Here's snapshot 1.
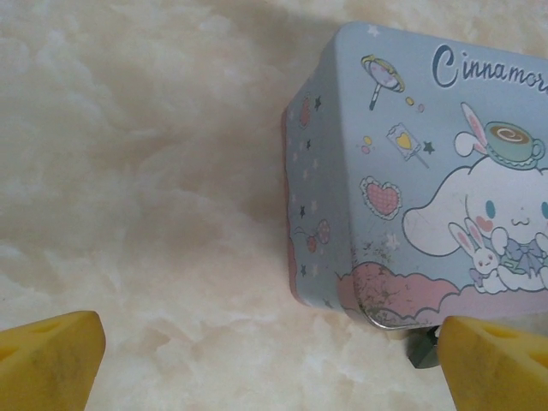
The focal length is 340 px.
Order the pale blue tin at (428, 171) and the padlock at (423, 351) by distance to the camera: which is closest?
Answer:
pale blue tin
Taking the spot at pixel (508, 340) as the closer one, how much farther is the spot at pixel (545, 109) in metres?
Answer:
0.096
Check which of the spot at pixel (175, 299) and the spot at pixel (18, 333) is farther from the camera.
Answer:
spot at pixel (175, 299)
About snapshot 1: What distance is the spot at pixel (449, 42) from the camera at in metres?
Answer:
0.159
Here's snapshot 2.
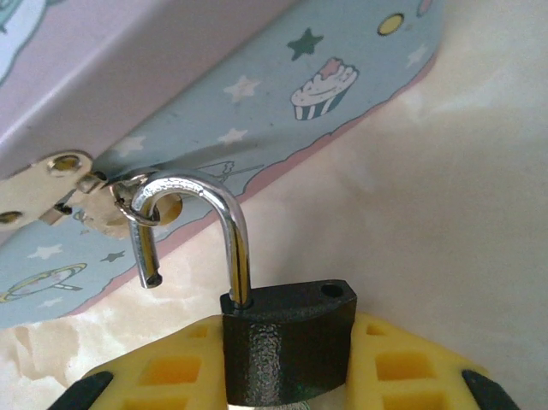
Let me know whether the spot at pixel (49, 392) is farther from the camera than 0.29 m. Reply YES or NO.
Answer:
NO.
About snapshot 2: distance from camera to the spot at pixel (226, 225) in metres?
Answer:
0.077
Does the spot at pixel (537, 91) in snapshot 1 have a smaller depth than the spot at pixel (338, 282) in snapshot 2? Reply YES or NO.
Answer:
NO.
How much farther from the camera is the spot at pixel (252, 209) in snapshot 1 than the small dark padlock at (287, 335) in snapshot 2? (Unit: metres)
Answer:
0.120
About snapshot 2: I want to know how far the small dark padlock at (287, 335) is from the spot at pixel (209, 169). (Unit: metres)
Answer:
0.045
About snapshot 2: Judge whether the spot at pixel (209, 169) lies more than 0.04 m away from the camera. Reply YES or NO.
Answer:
YES.
